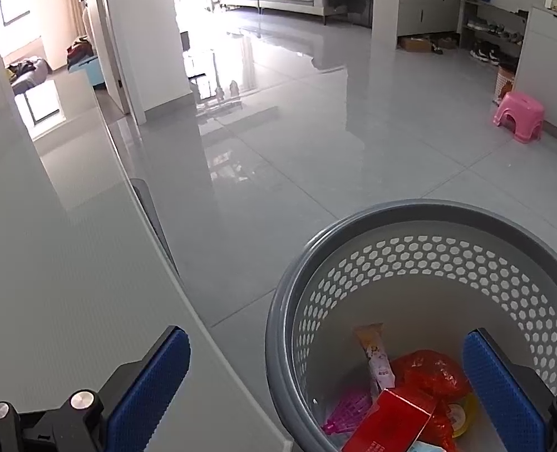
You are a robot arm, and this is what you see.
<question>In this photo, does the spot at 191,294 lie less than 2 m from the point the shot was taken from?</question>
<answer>Yes</answer>
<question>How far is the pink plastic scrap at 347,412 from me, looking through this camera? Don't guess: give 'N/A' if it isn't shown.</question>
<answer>About 0.35 m</answer>
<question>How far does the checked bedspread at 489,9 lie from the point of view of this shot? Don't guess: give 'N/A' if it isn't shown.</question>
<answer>N/A</answer>
